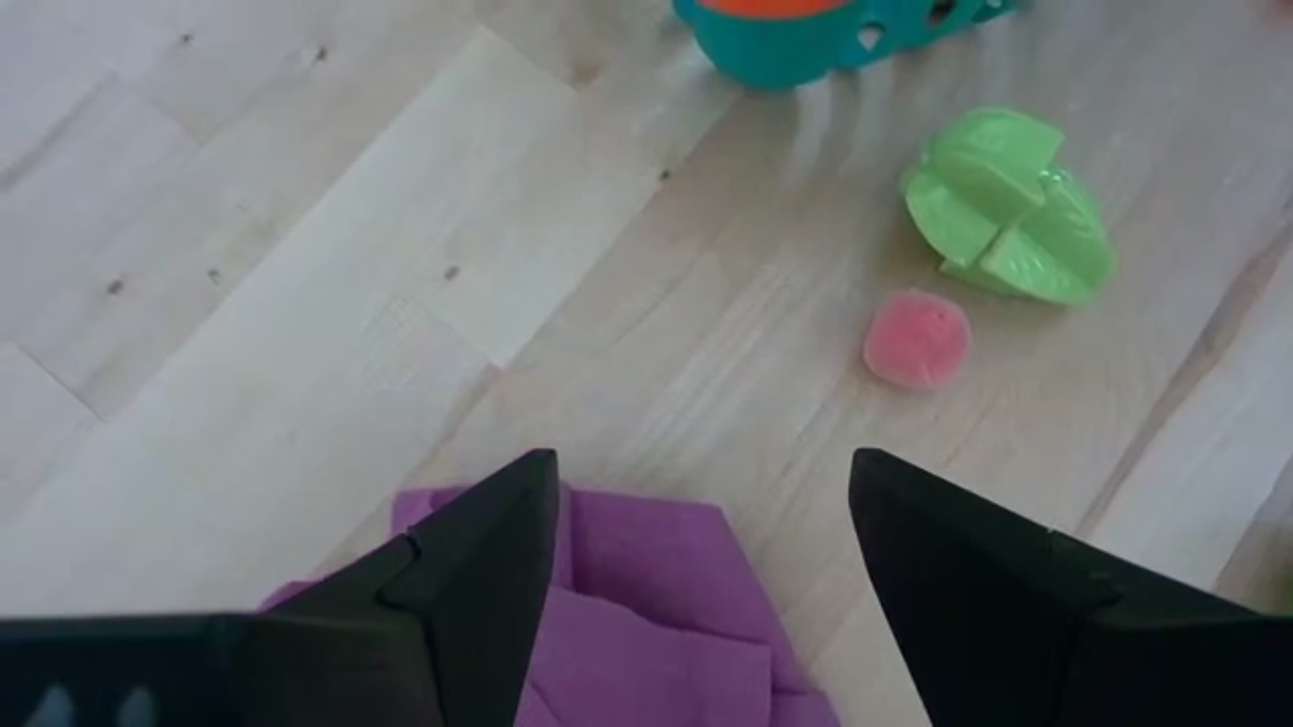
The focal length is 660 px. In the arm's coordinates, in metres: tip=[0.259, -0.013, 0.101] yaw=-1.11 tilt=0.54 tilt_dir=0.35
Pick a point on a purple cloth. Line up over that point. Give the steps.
Purple cloth: at (661, 645)
Where the gripper would land: (661, 487)
Error right in the image ≈ -0.002 m
Error up in the image ≈ -0.045 m
Image right, in the arm's axes = (cos(yaw), sin(yaw)) = (cos(-1.11), sin(-1.11)) = (0.445, -0.896)
Image up, in the arm's axes = (-sin(yaw), cos(yaw)) = (0.896, 0.445)
Move = error right × image right + error up × image up = -0.002 × (0.445, -0.896) + (-0.045) × (0.896, 0.445) = (-0.041, -0.018) m
Target = tip + move = (0.259, -0.013) + (-0.041, -0.018) = (0.218, -0.031) m
Distance to move = √((-0.041)² + (-0.018)²) = 0.045 m
Lined up before moving (within 0.02 m)? 0.045 ≥ 0.02, so no
